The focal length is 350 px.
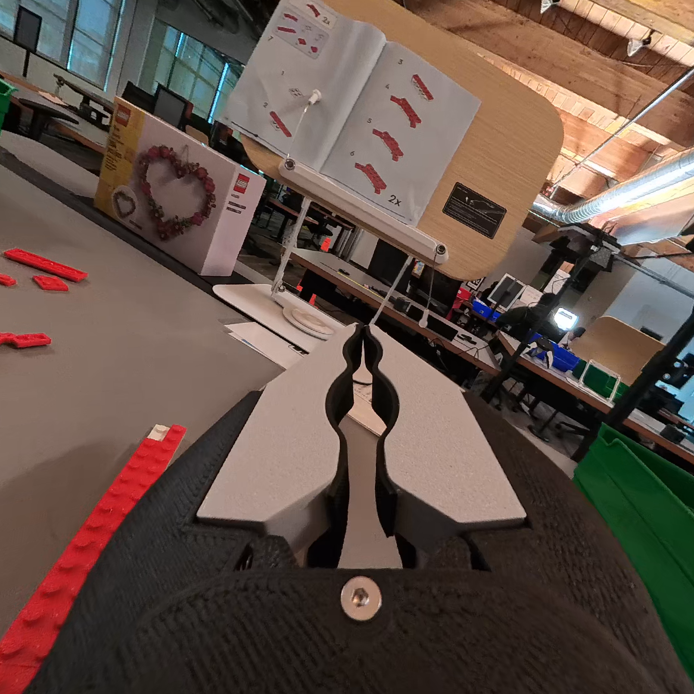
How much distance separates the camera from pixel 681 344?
446 mm

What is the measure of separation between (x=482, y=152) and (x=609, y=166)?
5768mm

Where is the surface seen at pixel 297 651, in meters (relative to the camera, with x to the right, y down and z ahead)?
(-0.006, 0.040, 0.044)

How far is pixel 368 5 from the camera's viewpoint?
40.1cm

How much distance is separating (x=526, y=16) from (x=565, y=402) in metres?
4.168

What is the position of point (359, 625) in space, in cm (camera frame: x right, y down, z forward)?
(0.2, 3.8, 4.6)

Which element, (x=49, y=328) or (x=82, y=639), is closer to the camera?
(x=82, y=639)

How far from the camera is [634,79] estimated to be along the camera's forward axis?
335.0cm

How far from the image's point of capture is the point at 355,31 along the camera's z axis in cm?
39.6

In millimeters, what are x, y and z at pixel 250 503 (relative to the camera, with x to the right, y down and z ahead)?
(-18, 31, 68)

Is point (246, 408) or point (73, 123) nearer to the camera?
point (246, 408)

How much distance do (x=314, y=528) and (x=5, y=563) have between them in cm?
12.3

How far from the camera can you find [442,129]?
15.77 inches

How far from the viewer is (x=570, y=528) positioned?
0.060m

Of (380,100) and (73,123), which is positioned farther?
(73,123)

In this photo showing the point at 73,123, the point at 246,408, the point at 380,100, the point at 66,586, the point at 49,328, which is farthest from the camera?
the point at 73,123

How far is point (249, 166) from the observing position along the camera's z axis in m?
4.287

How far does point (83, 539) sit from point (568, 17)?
4947mm

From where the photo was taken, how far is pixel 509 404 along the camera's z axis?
3863mm

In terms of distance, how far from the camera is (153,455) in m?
0.177

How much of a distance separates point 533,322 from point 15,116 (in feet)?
11.340

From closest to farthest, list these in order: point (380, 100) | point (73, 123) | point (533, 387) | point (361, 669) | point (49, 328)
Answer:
point (361, 669), point (49, 328), point (380, 100), point (533, 387), point (73, 123)

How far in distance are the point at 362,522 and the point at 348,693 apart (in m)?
0.179
